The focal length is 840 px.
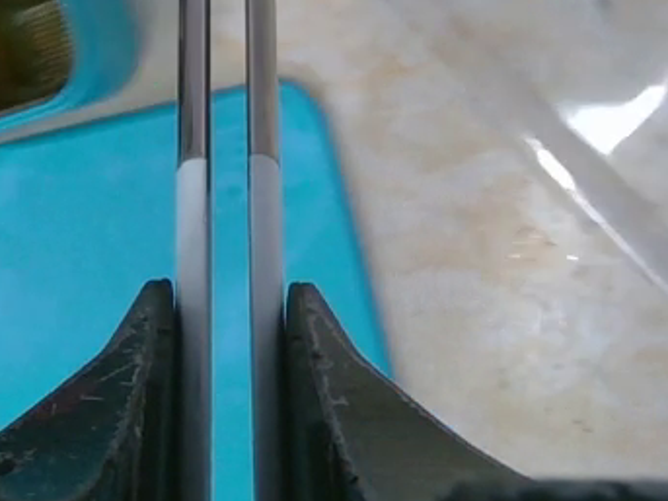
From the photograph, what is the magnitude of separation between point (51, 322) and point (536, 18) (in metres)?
0.229

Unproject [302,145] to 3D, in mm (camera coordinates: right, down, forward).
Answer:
(-13, -41, 324)

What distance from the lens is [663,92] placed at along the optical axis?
32.3cm

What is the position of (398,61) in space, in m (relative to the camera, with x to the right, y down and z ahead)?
(0.024, -0.073, 0.324)

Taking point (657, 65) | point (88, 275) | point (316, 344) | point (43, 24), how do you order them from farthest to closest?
point (88, 275) → point (657, 65) → point (43, 24) → point (316, 344)

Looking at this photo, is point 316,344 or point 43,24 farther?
point 43,24

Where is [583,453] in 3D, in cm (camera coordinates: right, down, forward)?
(10.0, 8.1, 35.9)

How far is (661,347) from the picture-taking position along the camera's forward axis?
13.64 inches

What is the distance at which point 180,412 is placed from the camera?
11.4cm

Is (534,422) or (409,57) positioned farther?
(534,422)

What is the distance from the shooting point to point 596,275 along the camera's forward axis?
34.1 cm

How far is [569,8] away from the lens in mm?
317

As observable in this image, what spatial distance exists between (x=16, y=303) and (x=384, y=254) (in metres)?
0.154

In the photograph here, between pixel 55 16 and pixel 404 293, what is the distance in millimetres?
173

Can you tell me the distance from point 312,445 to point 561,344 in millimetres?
269

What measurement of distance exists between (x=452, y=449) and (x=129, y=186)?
0.886ft

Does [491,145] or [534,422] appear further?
[534,422]

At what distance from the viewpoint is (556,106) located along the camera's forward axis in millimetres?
325

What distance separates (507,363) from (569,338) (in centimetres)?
2.6

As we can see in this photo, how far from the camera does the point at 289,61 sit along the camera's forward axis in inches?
12.82

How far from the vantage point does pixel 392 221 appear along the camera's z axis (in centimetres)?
33.9

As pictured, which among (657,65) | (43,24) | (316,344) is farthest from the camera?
(657,65)

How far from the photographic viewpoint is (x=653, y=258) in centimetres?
33.8
